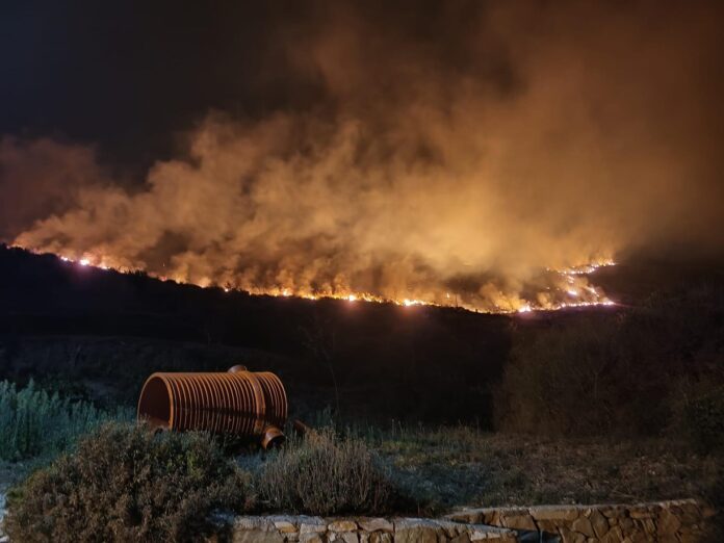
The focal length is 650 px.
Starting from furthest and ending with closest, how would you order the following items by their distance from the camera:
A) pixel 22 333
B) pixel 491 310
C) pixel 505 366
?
pixel 491 310
pixel 22 333
pixel 505 366

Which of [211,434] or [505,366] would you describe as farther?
[505,366]

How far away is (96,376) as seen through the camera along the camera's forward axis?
64.8 feet

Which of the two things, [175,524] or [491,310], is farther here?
[491,310]

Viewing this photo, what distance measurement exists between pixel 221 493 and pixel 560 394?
400 inches

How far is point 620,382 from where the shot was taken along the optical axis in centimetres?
1391

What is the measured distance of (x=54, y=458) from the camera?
7953 mm

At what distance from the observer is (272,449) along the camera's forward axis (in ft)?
32.7

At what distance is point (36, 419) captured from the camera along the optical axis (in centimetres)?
1020

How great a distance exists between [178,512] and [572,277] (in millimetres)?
25244

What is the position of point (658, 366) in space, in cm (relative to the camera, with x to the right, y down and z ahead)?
(621, 199, 1362)

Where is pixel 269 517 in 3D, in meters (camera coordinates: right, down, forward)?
(-0.84, 2.24, 5.93)

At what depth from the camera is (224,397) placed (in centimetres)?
1037

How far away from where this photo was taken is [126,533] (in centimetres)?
547

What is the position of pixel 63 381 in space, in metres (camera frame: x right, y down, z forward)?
(-7.81, 2.87, 17.08)

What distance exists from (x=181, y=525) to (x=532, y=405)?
36.1ft

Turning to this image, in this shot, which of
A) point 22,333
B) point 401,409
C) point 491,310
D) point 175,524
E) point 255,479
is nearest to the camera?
point 175,524

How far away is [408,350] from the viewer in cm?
2934

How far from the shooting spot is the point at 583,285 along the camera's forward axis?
2617 centimetres

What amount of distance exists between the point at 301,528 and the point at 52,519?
7.10 feet

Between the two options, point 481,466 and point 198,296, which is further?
point 198,296

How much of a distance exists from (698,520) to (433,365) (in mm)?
19872

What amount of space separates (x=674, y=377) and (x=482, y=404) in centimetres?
755
